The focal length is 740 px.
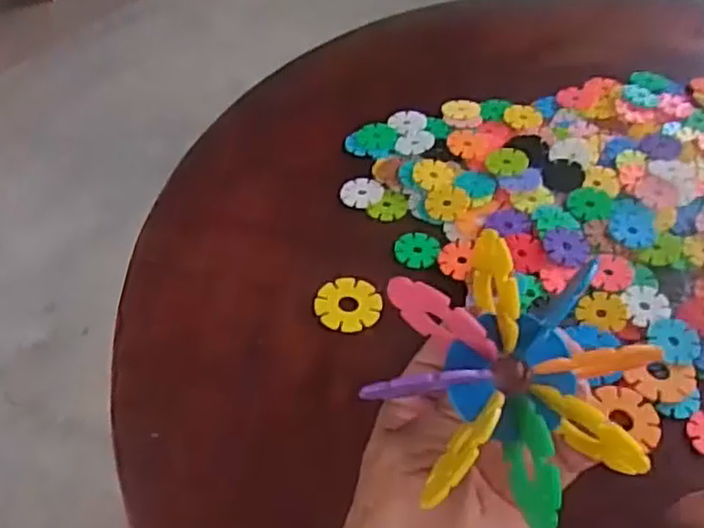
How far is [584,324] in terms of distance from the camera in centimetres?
47.4

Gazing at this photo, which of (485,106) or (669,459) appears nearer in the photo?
(669,459)

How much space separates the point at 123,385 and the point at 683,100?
1.612 feet

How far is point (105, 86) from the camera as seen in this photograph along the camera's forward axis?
139.6cm

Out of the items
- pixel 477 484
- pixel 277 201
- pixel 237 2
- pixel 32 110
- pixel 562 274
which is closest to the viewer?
pixel 477 484

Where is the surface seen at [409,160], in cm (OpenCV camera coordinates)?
(4.4, -8.0, 57.1)

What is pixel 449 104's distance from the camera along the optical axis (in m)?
0.622

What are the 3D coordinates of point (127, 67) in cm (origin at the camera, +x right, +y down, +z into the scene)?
(-44.5, -38.9, 144.8)

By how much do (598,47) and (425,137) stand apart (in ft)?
0.699

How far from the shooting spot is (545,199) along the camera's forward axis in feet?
1.776

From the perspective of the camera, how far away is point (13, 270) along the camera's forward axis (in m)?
1.191

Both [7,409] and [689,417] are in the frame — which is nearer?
[689,417]

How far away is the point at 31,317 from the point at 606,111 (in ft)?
3.073

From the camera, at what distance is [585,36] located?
0.673 meters

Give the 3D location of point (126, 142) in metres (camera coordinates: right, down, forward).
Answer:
(-0.403, -0.217, 1.307)

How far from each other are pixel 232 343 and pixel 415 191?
18.3cm

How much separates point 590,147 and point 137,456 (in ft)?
1.303

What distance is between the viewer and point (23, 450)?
0.974 m

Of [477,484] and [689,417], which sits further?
[689,417]

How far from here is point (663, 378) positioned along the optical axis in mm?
451

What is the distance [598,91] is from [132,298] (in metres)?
0.412

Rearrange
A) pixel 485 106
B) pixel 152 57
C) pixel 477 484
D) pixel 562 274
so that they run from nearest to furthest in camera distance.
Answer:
pixel 477 484 → pixel 562 274 → pixel 485 106 → pixel 152 57

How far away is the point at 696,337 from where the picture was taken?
0.461m
